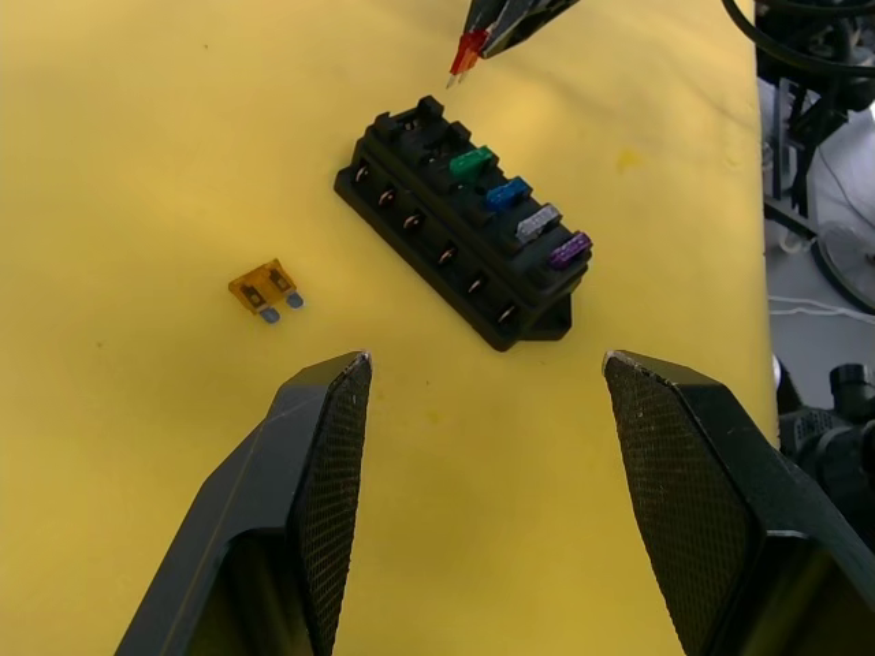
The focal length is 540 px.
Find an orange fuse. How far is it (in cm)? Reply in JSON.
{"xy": [265, 290], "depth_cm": 18.0}
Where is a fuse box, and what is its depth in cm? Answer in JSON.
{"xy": [466, 231], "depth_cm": 19.1}
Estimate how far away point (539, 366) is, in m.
0.206
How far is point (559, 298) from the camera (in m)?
0.205
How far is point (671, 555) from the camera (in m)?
0.074
